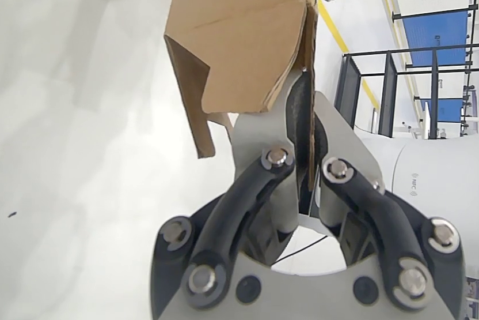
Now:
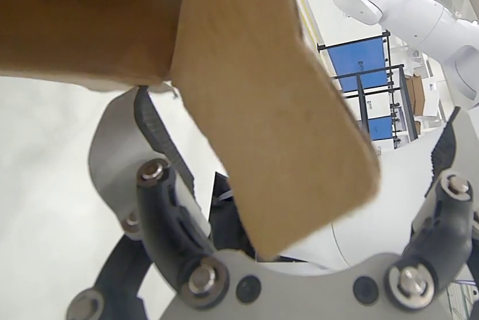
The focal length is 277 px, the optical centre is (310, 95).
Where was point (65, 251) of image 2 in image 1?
[157, 178]
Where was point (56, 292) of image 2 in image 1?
[145, 212]
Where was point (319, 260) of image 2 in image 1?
hidden
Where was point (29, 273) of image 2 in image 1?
[126, 193]
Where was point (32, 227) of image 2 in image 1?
[132, 153]
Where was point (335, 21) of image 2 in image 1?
out of view
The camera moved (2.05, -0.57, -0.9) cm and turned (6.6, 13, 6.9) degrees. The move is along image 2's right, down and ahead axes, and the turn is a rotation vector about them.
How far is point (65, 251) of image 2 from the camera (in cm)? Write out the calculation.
In image 1: (157, 178)
Lens distortion: too large to triangulate
Estimated depth ≈ 21.7 cm
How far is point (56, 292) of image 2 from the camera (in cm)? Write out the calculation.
In image 1: (145, 212)
Lens distortion: too large to triangulate
Estimated depth ≈ 20.2 cm
